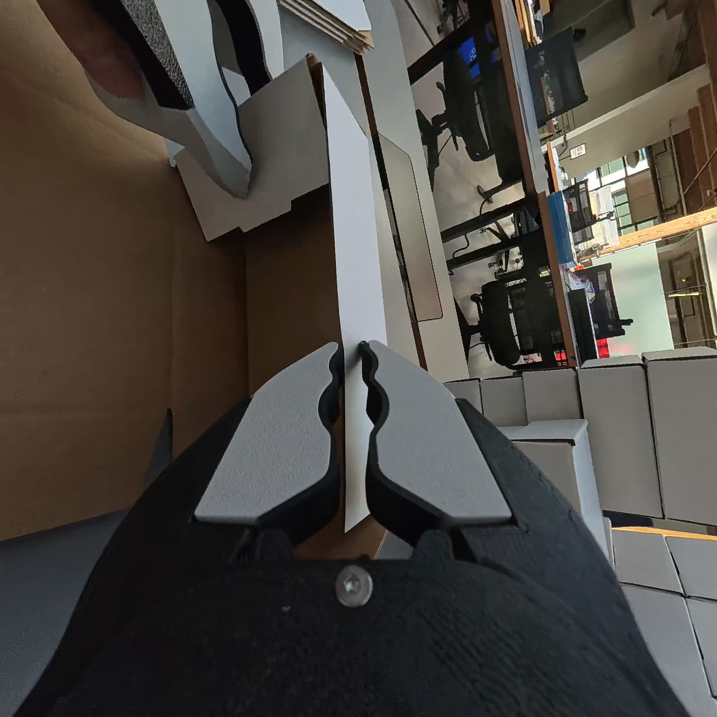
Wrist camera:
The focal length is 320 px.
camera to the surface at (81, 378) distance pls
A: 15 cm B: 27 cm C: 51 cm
A
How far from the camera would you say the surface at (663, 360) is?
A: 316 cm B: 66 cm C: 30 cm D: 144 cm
C
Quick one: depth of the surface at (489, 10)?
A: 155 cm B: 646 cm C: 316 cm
A
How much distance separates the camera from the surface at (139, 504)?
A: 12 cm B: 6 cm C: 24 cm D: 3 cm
B
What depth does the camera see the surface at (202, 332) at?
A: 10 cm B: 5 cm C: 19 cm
C
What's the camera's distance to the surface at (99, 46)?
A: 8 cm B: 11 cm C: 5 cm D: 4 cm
B
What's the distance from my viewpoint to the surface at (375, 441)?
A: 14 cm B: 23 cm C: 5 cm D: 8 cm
D
